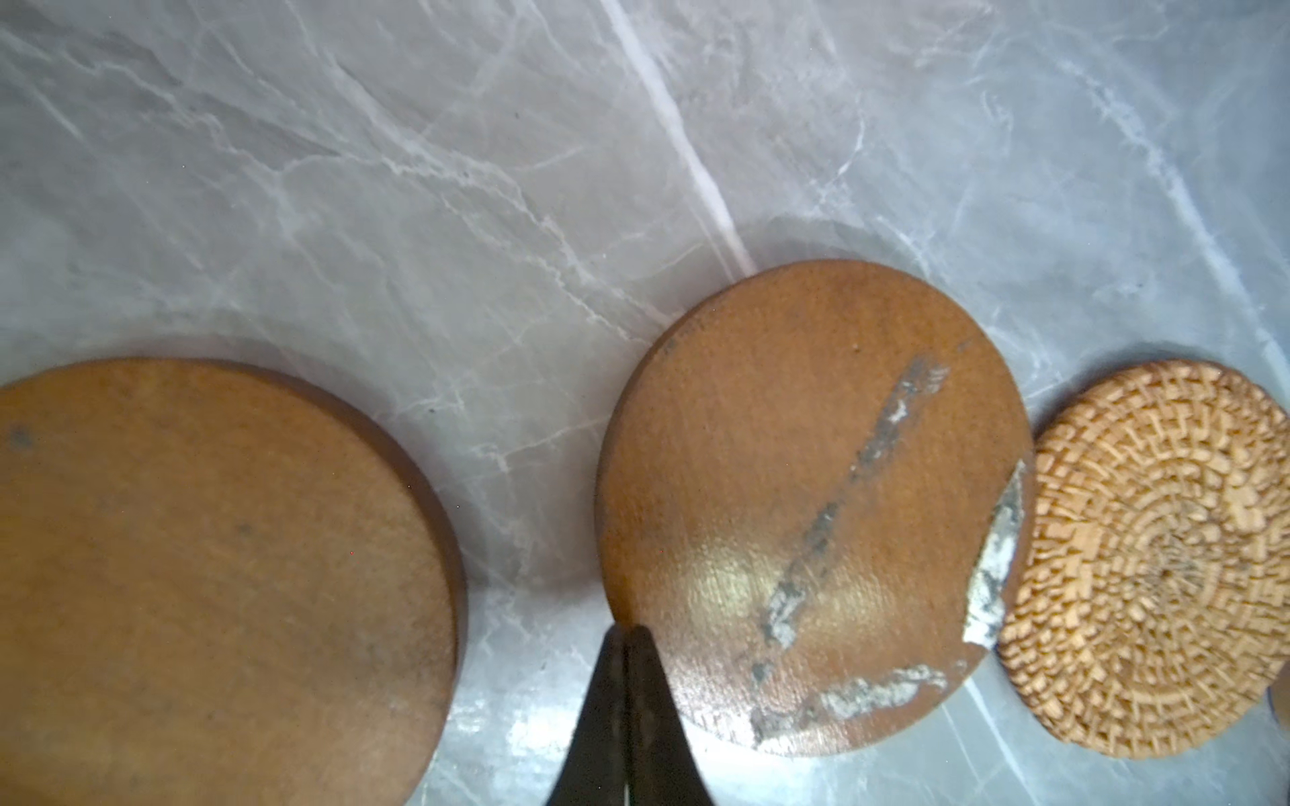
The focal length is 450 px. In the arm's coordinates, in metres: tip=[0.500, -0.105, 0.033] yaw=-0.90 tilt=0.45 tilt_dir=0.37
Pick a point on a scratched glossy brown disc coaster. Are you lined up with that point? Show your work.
Scratched glossy brown disc coaster: at (817, 440)
Spot straight below the gripper: (615, 615)
Error right in the image ~ 0.046 m
Error up in the image ~ 0.040 m
Image right, in the arm's axes = (cos(yaw), sin(yaw)) = (cos(-0.90), sin(-0.90)) = (0.622, -0.783)
Image up, in the arm's axes = (-sin(yaw), cos(yaw)) = (0.783, 0.622)
Move = error right * image right + error up * image up = 0.046 * (0.622, -0.783) + 0.040 * (0.783, 0.622) = (0.060, -0.011) m
New position = tip + move = (0.500, -0.105) + (0.060, -0.011) = (0.560, -0.116) m
Length of the move = sqrt(0.060**2 + (-0.011)**2) = 0.061 m
Lined up (within 0.02 m)? 0.061 >= 0.02, so no
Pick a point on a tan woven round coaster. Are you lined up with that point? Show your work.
Tan woven round coaster: at (1144, 642)
Spot straight below the gripper: (615, 615)
Error right in the image ~ 0.147 m
Error up in the image ~ -0.016 m
Image right, in the arm's axes = (cos(yaw), sin(yaw)) = (cos(-0.90), sin(-0.90)) = (0.622, -0.783)
Image up, in the arm's axes = (-sin(yaw), cos(yaw)) = (0.783, 0.622)
Move = error right * image right + error up * image up = 0.147 * (0.622, -0.783) + (-0.016) * (0.783, 0.622) = (0.079, -0.125) m
New position = tip + move = (0.500, -0.105) + (0.079, -0.125) = (0.579, -0.230) m
Length of the move = sqrt(0.079**2 + (-0.125)**2) = 0.148 m
Lined up (within 0.02 m)? 0.148 >= 0.02, so no
